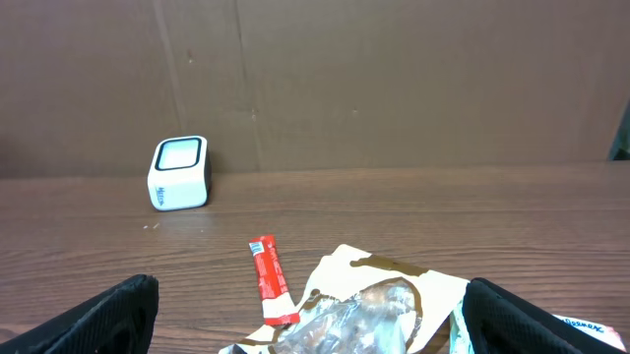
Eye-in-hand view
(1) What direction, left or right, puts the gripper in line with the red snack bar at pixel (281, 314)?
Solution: left
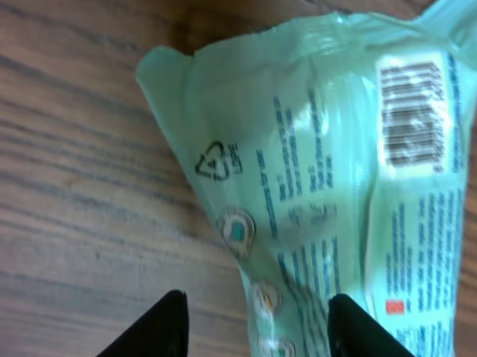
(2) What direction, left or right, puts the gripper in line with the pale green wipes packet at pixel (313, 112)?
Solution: right
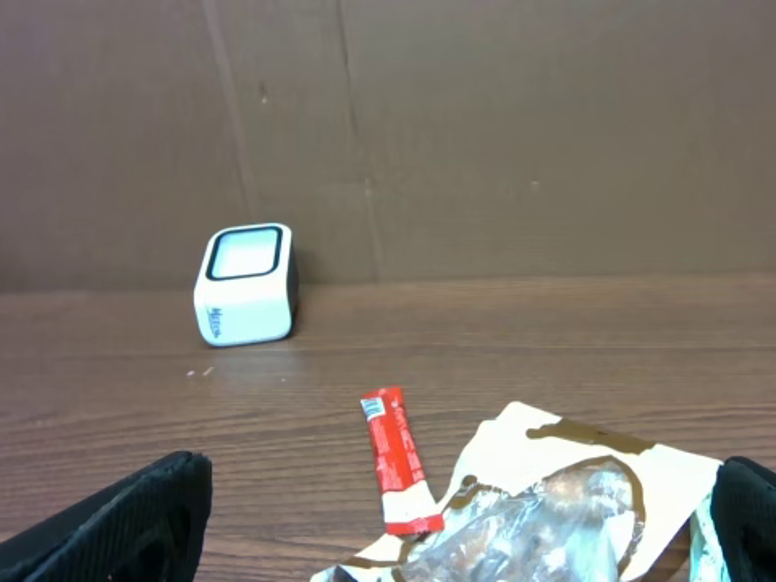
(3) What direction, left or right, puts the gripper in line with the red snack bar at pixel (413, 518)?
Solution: left
